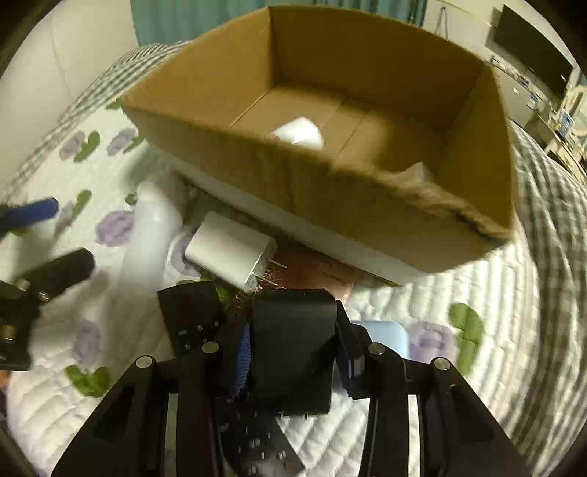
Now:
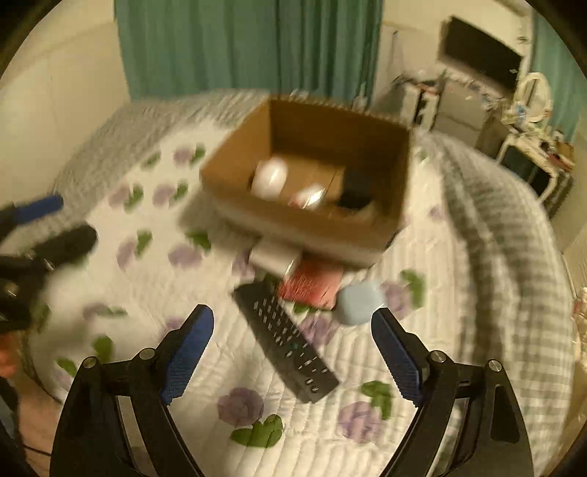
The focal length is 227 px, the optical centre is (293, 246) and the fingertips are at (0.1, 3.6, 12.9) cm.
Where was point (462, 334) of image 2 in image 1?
[506, 419]
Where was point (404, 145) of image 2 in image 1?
[481, 82]
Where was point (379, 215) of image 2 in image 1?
[431, 186]
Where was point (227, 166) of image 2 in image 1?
[183, 92]
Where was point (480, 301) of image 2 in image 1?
[541, 371]
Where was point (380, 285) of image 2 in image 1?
[412, 326]
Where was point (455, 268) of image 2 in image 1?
[528, 313]
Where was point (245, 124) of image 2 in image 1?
[223, 32]
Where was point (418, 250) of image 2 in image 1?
[482, 269]
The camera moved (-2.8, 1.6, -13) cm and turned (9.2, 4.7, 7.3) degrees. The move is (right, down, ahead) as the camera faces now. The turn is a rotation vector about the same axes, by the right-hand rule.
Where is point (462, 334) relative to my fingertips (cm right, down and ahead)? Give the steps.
Match in image 1: (506, 419)
Lens distortion: too large to triangulate
Depth ≈ 19.0 cm
Right of the camera ≈ 19.2 cm
Down from the camera ≈ 10.0 cm
From the fingertips = (right, down, depth) - fingertips = (19.2, 10.0, 19.0) - (0.1, 3.6, 12.9) = (19.1, 6.4, 6.1) cm
Between the fingers? no
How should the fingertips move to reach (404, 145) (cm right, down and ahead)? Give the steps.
Match in image 1: (481, 82)
Lens distortion: too large to triangulate
Depth ≈ 26.4 cm
Right of the camera ≈ 15.4 cm
Down from the camera ≈ -14.0 cm
From the fingertips = (right, down, depth) - fingertips = (15.4, -14.0, 26.4) - (0.1, 3.6, 12.9) = (15.3, -17.6, 13.5) cm
Between the fingers? no
